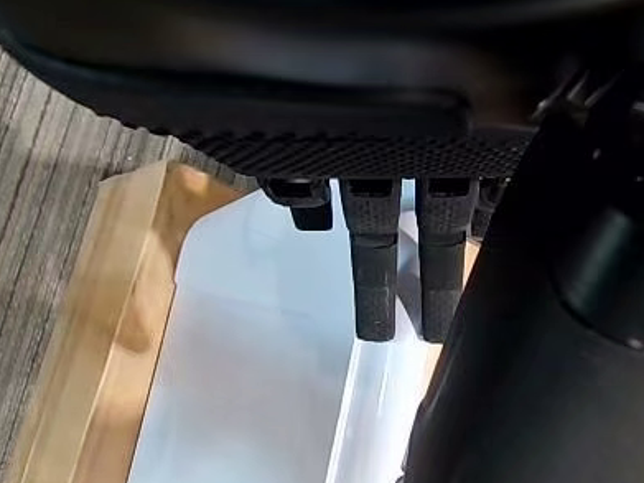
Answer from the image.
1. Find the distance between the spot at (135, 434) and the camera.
Somewhere near 15.9 inches.
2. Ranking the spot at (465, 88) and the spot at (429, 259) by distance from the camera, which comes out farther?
The spot at (429, 259) is further away.
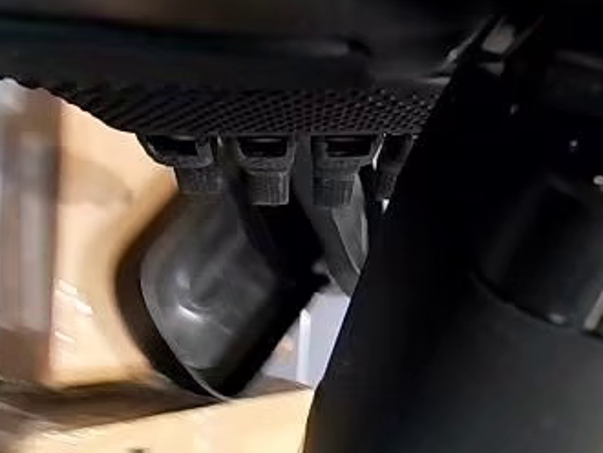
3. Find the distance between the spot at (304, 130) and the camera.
Somewhere near 3.9 inches.
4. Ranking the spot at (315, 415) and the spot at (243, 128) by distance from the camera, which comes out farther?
The spot at (243, 128) is further away.
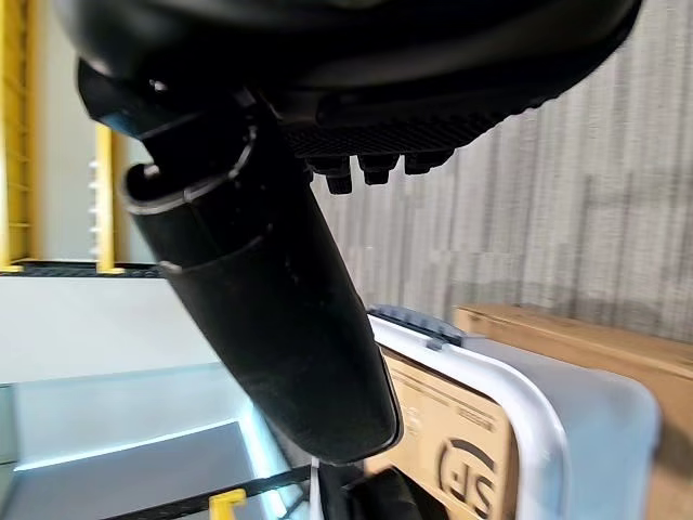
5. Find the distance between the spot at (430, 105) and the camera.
Somewhere near 2.6 inches.
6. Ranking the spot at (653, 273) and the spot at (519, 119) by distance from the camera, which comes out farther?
The spot at (519, 119) is further away.
